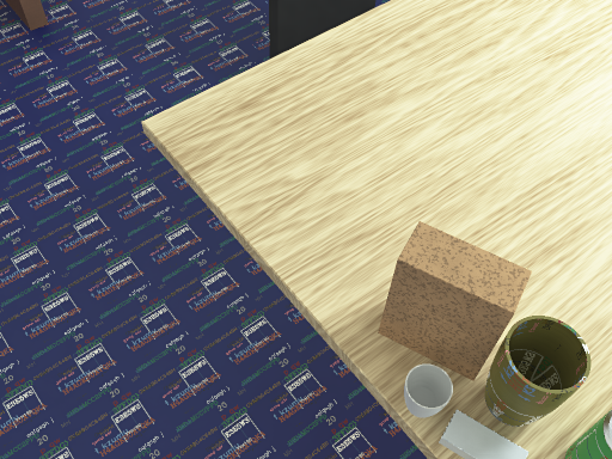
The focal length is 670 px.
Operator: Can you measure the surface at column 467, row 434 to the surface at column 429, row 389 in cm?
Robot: 7.0
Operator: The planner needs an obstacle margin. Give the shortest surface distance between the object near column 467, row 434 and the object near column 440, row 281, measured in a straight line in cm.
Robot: 5.3
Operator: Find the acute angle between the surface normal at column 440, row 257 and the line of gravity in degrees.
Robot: 0
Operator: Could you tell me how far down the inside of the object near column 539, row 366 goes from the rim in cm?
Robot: 12.9
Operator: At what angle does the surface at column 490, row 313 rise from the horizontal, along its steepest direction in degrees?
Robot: 90
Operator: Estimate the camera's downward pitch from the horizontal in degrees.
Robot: 55
